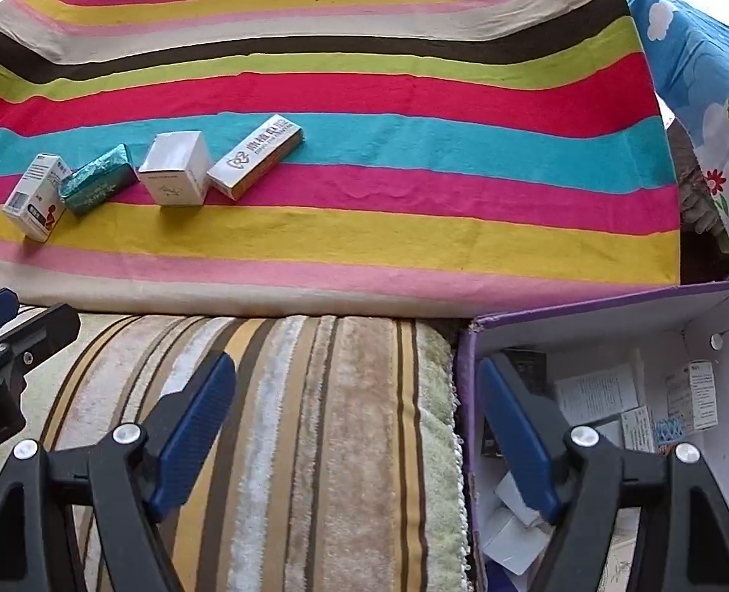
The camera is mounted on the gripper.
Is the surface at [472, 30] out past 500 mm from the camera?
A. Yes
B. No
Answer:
B
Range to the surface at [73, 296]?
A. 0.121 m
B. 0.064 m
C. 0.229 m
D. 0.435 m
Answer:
C
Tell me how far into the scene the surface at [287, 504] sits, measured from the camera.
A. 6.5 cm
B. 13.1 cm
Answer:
B
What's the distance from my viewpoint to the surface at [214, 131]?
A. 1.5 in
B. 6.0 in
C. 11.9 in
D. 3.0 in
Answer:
C
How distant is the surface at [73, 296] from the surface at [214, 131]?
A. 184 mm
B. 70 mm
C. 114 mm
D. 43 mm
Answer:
A
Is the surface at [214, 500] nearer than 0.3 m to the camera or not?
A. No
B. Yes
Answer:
B
